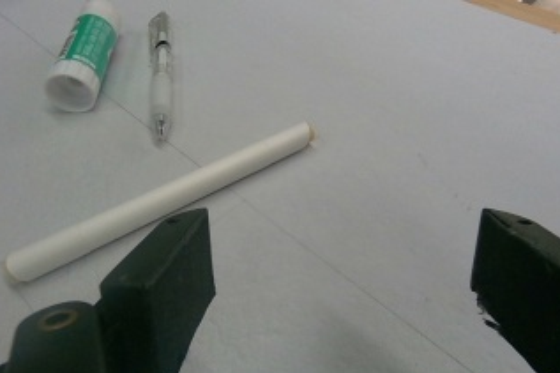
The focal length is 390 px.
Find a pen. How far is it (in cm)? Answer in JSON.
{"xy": [159, 30], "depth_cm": 27.2}
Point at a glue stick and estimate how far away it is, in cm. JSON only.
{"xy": [78, 69], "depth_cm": 20.8}
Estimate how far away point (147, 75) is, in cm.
24.8
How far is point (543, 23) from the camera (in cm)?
35.9
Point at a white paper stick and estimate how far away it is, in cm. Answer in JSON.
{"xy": [55, 251], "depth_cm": 15.0}
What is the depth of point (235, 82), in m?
0.247
